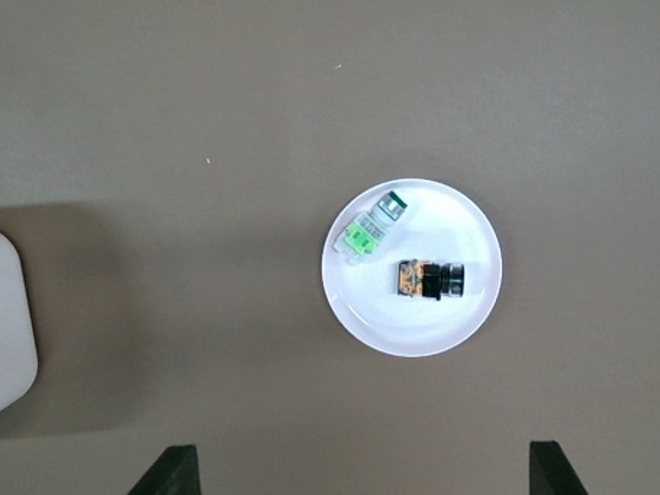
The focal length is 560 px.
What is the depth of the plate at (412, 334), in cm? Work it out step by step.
Physical span ~ 18.8 cm
Edge pixels: (321, 267), (502, 267)
Apparent span = 502 - 321 = 181 px
Depth = focal length * physical span / apparent span = 560 * 18.8 / 181 = 58.2 cm
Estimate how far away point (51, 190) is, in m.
0.601
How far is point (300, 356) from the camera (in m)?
0.612
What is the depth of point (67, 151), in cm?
59.5
